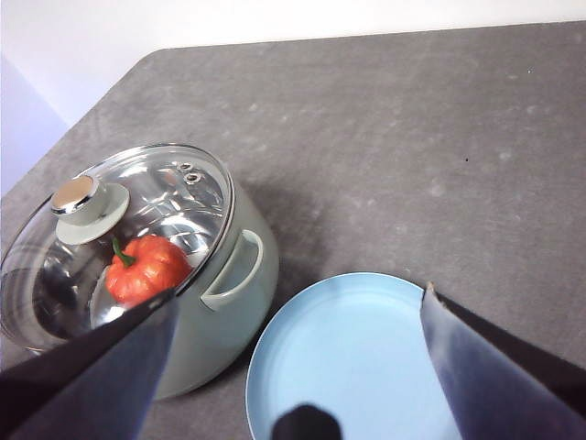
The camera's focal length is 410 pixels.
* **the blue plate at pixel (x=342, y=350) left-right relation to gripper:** right
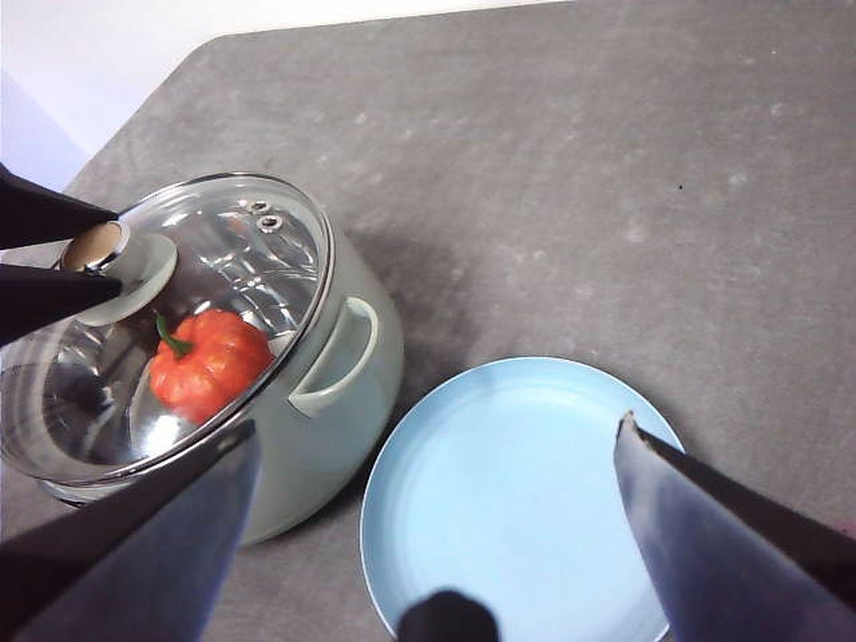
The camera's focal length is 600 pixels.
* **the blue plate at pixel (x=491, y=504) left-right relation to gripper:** right
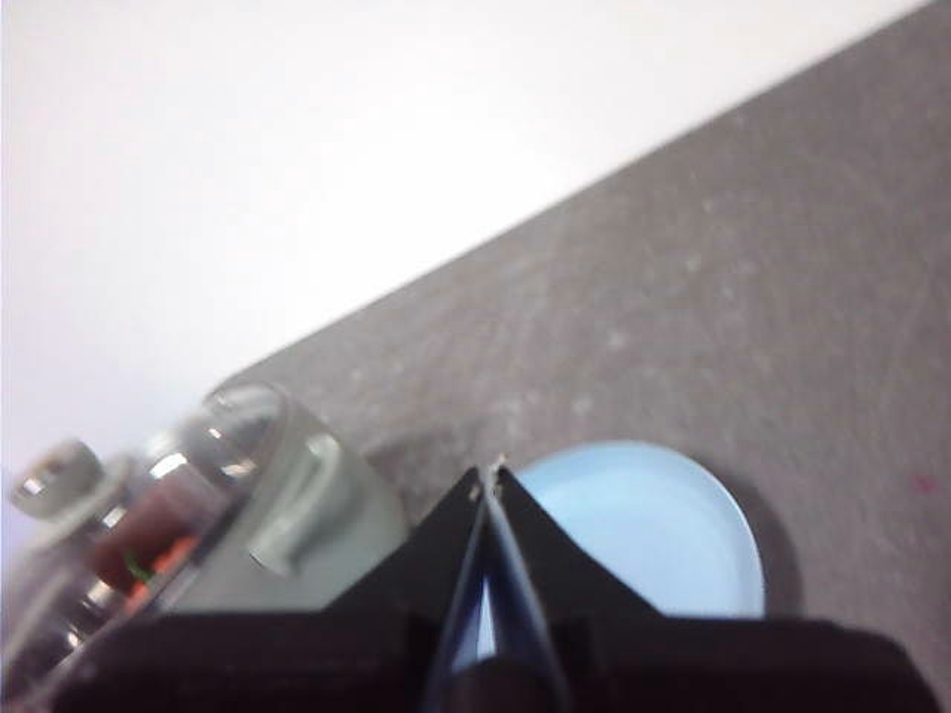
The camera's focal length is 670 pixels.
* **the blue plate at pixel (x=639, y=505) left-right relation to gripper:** right
